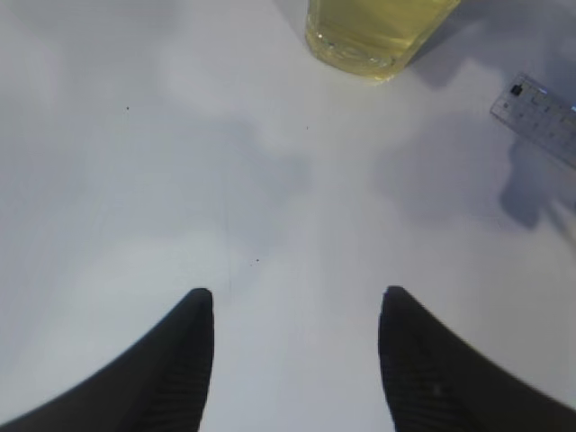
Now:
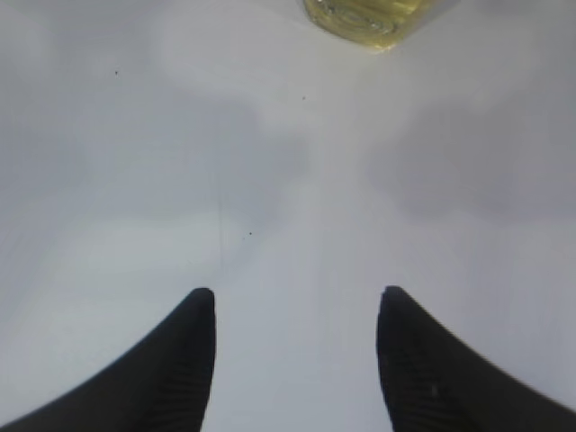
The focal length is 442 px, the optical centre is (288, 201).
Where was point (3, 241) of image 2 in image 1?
[18, 272]
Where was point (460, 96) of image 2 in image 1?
[458, 124]
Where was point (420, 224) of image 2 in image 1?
[424, 248]
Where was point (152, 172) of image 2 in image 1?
[162, 202]
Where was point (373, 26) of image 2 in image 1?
[371, 60]
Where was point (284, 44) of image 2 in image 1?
[288, 78]
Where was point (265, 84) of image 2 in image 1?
[269, 116]
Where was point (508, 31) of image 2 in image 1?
[503, 60]
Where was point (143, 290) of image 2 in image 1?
[153, 318]
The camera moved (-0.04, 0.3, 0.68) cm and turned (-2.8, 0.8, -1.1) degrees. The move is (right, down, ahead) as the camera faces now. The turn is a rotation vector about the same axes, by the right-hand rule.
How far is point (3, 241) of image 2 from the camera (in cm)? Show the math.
Match in image 1: (18, 272)
Lens distortion: small
Without the rotation = (18, 272) rotated by (2.8, -0.8, 1.1) degrees = (10, 245)
Shift in x = 10 - 3 = 7 px, too small to triangulate
Estimated depth ≈ 25.0 cm
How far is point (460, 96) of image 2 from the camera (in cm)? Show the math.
Match in image 1: (458, 124)
Lens distortion: small
Without the rotation = (458, 124) rotated by (2.8, -0.8, 1.1) degrees = (454, 105)
Shift in y = 105 - 96 = 9 px, too small to triangulate
Estimated depth ≈ 24.7 cm
